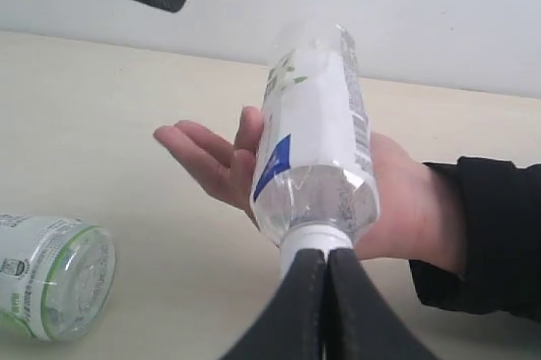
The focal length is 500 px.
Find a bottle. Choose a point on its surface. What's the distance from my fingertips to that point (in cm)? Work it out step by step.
Where the fingertips would meet: pixel (330, 285), depth ~ 12.0 cm
Bottle: pixel (57, 261), depth ~ 27.0 cm
Forward = object depth - fingertip depth = 27.0 - 12.0 = 15.0 cm
Right of the fingertips ~ -14.4 cm
Down from the fingertips ~ 2.8 cm
Straight-line distance = sqrt(forward**2 + right**2 + down**2) = sqrt(15.0**2 + (-14.4)**2 + 2.8**2) = 21.0 cm
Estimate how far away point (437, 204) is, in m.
0.28
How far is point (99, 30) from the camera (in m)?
0.73
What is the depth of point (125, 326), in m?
0.32
